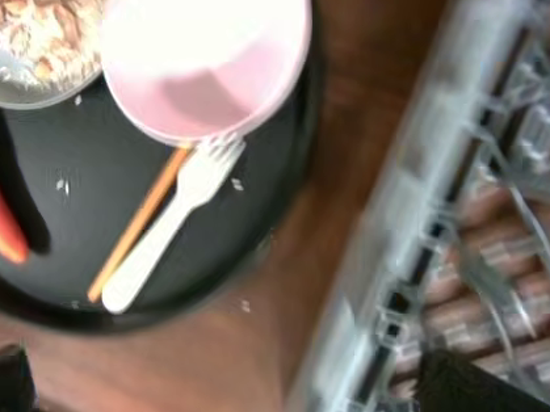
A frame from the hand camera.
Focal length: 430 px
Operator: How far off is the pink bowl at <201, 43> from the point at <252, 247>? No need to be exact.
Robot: 5 inches.
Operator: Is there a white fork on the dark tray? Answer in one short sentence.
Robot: Yes, there is a white fork on the dark tray.
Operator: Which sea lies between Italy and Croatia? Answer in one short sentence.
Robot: The Adriatic Sea lies between Italy and Croatia.
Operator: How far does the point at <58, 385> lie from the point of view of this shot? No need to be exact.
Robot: 13 inches.
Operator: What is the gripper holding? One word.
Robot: Nothing
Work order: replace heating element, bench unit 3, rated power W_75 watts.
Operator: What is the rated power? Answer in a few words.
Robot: W_75 watts
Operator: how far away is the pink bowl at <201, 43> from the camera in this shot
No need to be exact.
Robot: 10 inches.
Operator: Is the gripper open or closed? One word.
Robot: Open
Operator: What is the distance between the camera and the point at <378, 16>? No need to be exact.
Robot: 10 inches.
